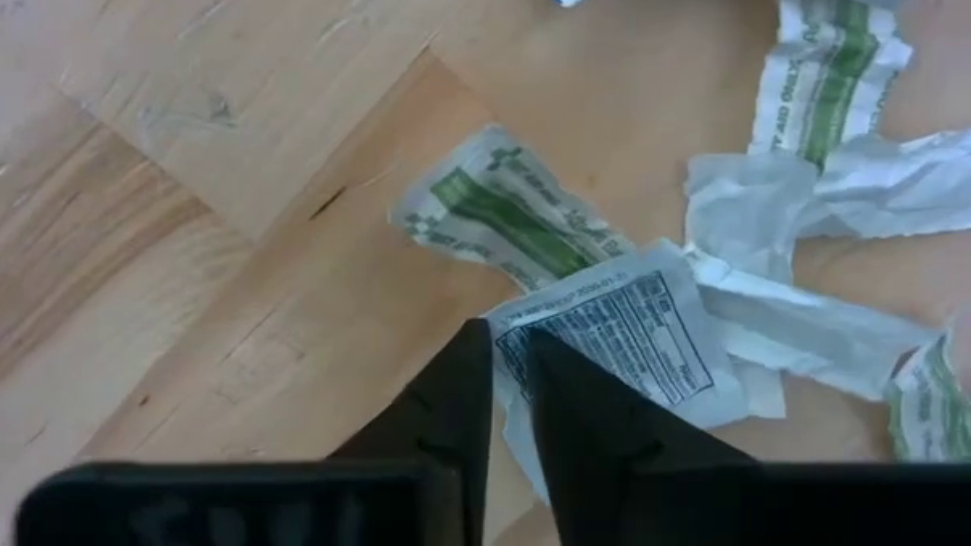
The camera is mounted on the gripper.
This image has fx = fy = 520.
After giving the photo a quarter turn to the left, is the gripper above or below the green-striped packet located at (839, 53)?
below
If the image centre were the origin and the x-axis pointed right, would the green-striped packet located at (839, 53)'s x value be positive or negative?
positive
